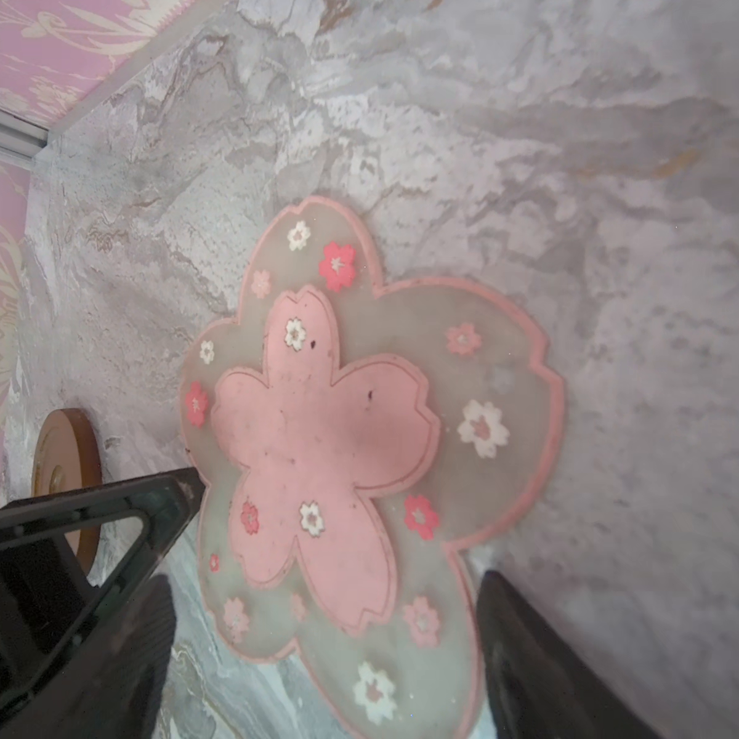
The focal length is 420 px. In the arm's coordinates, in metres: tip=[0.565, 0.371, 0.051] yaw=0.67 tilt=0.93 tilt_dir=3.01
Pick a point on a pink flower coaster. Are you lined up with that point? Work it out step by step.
Pink flower coaster: pixel (373, 401)
Where the gripper would land if it went straight down: (383, 568)
Offset right in the picture ≈ -0.002 m
Offset up in the picture ≈ 0.042 m
Picture right, in the arm's axes = (cos(yaw), sin(yaw)) = (cos(0.67), sin(0.67)) = (0.784, 0.621)
Picture up, in the arm's axes = (-sin(yaw), cos(yaw)) = (-0.621, 0.784)
Move = offset right · picture right + offset up · picture up = -0.002 · (0.784, 0.621) + 0.042 · (-0.621, 0.784) = (-0.028, 0.032) m
New position = tip + move = (0.565, 0.371) + (-0.028, 0.032) = (0.537, 0.403) m
Length of the move = √((-0.028)² + 0.032²) = 0.043 m
Lined up (within 0.02 m)? 0.043 ≥ 0.02, so no
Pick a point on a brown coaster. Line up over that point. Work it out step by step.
Brown coaster: pixel (65, 452)
Where the gripper would land if it went straight down: (383, 568)
Offset right in the picture ≈ -0.242 m
Offset up in the picture ≈ 0.021 m
Picture right, in the arm's axes = (cos(yaw), sin(yaw)) = (cos(0.67), sin(0.67)) = (0.784, 0.621)
Picture up, in the arm's axes = (-sin(yaw), cos(yaw)) = (-0.621, 0.784)
Move = offset right · picture right + offset up · picture up = -0.242 · (0.784, 0.621) + 0.021 · (-0.621, 0.784) = (-0.203, -0.134) m
New position = tip + move = (0.565, 0.371) + (-0.203, -0.134) = (0.362, 0.237) m
Length of the move = √((-0.203)² + (-0.134)²) = 0.243 m
Lined up to begin with (within 0.02 m)? 0.243 ≥ 0.02, so no
